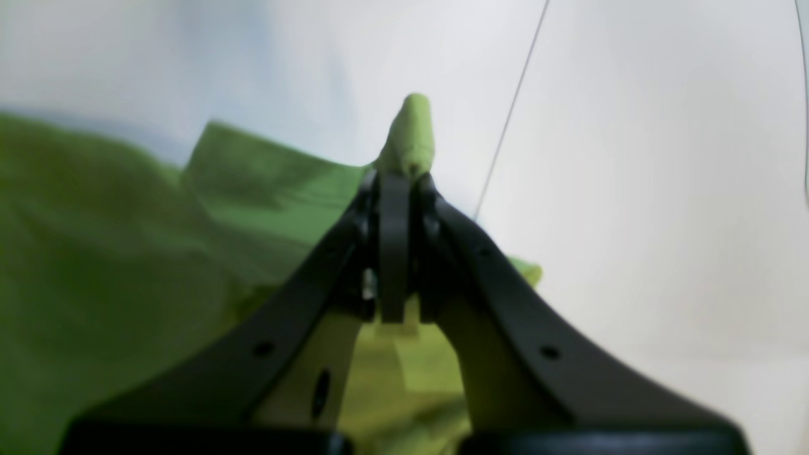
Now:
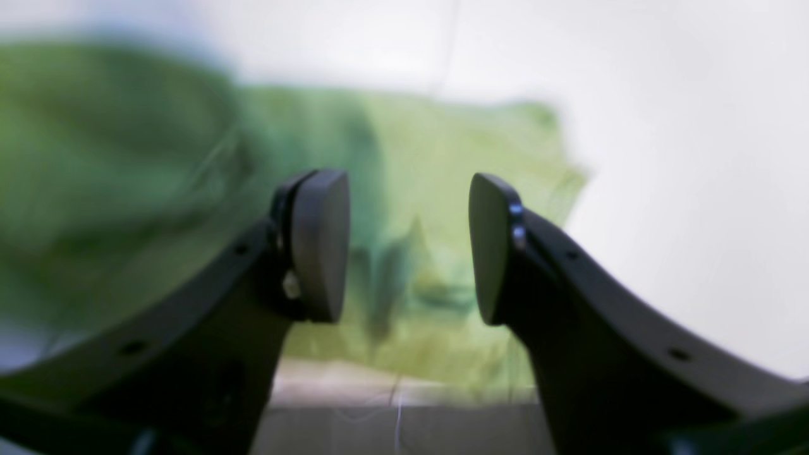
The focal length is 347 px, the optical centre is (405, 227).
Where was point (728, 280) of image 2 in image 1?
out of view
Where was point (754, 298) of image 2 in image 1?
out of view
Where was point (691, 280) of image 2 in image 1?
out of view
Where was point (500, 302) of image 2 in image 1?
on the gripper
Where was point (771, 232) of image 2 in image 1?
out of view
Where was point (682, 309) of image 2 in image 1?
out of view
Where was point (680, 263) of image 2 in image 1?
out of view
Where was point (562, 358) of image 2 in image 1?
on the gripper
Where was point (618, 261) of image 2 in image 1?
out of view
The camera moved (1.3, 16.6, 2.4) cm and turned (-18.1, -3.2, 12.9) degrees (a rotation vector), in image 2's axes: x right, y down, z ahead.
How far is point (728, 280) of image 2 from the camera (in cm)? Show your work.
In image 1: out of view, so can't triangulate
Depth by eye ≈ 25.7 cm
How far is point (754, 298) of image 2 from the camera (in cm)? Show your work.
In image 1: out of view, so can't triangulate
Depth by eye ≈ 26.4 cm
